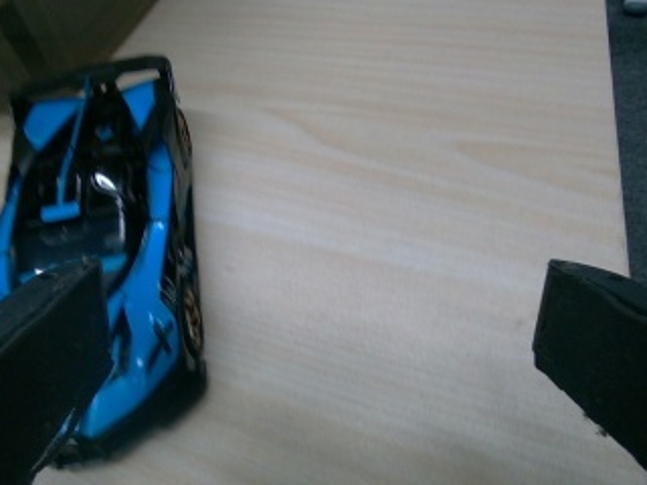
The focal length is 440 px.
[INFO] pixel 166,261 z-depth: 12.4 centimetres
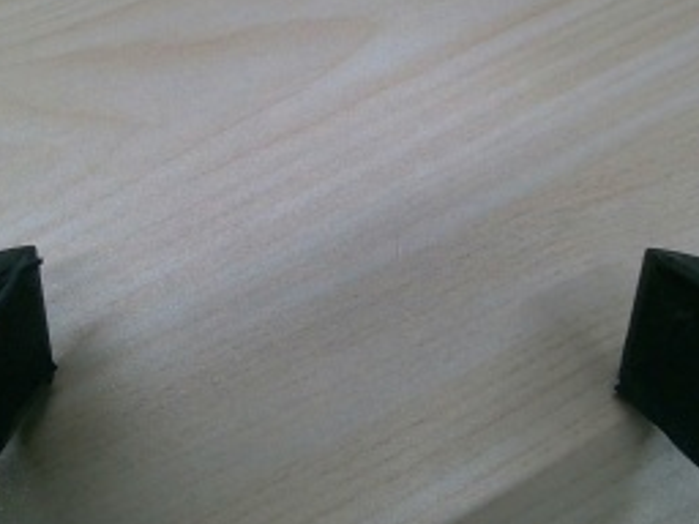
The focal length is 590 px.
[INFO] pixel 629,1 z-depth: 14.5 centimetres
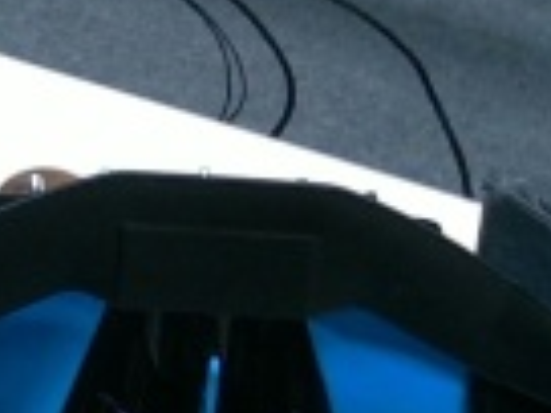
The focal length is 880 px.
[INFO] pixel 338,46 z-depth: 149.0 centimetres
